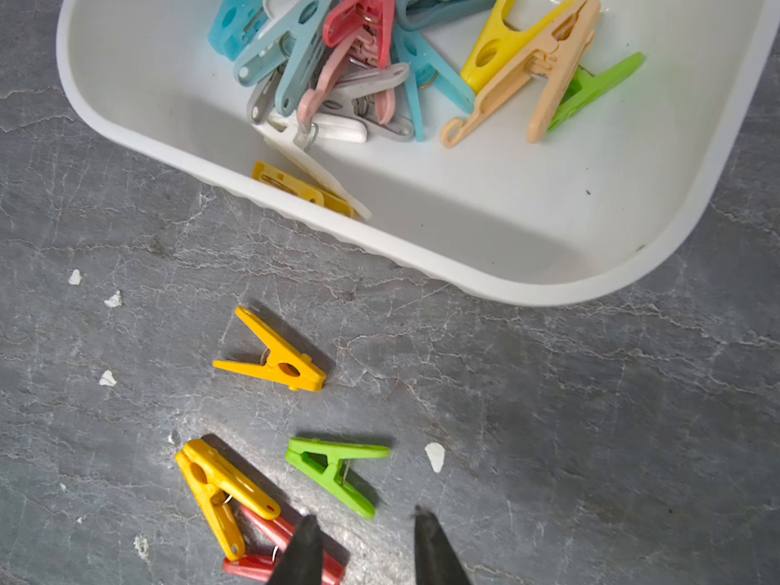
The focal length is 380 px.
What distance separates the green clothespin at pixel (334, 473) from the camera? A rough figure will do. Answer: 17 cm
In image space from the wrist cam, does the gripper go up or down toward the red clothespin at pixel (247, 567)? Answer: Down
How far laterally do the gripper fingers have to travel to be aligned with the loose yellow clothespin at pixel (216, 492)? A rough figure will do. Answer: Left by 7 cm
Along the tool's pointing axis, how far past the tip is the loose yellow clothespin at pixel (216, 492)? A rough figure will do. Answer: 6 cm
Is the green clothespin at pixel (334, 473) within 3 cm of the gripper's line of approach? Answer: No
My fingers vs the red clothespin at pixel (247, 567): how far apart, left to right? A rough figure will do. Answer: Left by 5 cm
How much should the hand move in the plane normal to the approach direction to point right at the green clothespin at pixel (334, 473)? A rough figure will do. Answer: Left by 1 cm, down by 5 cm
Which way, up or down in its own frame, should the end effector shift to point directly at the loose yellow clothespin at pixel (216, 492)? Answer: Down
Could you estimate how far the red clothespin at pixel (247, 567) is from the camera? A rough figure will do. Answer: 17 cm
